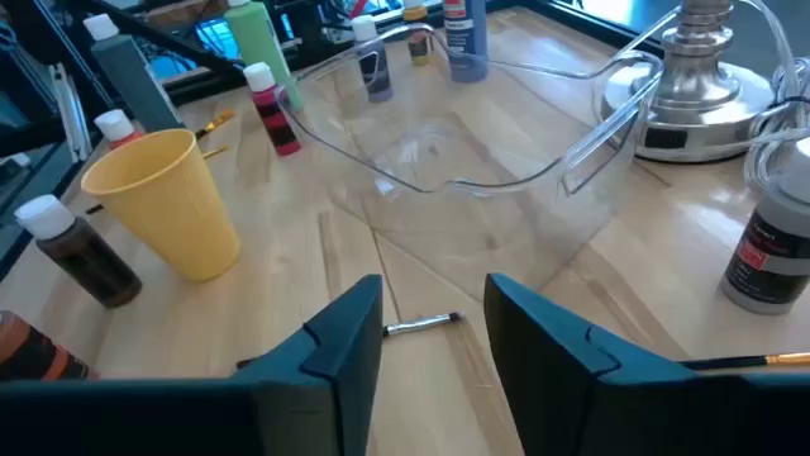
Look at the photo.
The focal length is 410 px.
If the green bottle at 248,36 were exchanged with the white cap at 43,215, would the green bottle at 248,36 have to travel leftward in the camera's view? yes
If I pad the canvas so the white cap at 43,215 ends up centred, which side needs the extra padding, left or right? left
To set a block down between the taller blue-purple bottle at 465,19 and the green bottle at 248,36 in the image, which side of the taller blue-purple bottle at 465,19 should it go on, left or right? left
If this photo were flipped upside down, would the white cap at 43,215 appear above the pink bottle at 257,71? yes
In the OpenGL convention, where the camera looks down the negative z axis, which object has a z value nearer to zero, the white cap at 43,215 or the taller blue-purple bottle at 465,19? the white cap
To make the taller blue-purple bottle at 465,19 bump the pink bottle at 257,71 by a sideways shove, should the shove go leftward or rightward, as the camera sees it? leftward
